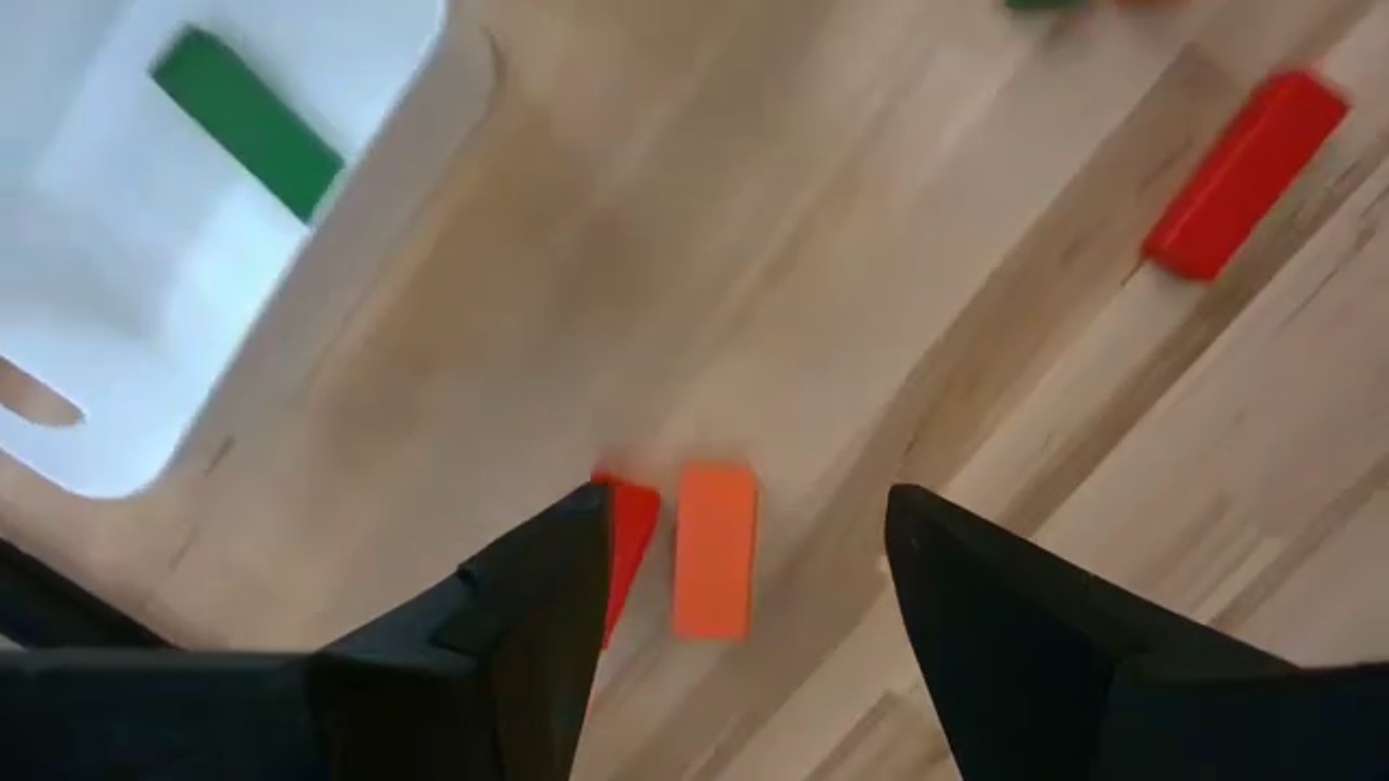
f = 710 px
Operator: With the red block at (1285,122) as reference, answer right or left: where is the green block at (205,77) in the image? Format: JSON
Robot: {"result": "left"}
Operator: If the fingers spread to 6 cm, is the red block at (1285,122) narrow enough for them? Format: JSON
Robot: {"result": true}
